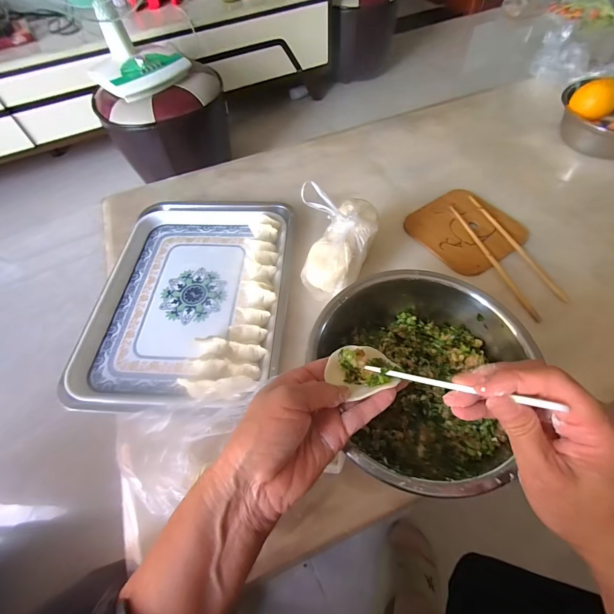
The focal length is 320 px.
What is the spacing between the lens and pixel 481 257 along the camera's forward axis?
51.2 centimetres

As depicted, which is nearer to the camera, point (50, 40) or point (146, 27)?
point (50, 40)

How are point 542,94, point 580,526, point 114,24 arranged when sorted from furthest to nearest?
1. point 114,24
2. point 542,94
3. point 580,526

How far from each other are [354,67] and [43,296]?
173.7cm

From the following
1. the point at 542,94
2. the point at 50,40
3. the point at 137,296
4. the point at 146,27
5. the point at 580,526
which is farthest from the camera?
the point at 146,27

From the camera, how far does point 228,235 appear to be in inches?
22.35

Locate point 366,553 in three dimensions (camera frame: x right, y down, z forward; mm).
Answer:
(120, 499, 652)

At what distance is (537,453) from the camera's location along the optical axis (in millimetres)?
189

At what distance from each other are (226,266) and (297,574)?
620mm

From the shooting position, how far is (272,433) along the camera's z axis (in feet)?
0.672

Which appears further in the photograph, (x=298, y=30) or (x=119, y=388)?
(x=298, y=30)

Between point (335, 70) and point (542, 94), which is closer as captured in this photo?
point (542, 94)

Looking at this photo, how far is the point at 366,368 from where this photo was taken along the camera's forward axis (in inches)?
10.28

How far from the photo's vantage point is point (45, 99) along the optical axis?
46.92 inches

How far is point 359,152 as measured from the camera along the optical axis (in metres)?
0.665

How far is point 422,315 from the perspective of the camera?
42.9 centimetres

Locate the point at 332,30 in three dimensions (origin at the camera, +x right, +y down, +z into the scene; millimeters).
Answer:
(115, -1234, 1436)

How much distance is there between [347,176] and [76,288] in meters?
1.058

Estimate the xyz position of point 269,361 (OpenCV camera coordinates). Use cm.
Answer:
(-4.9, 7.2, 42.5)

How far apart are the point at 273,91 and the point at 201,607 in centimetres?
187.2

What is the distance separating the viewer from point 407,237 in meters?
0.550

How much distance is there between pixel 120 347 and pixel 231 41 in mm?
1350

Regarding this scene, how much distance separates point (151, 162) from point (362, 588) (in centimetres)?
128.3
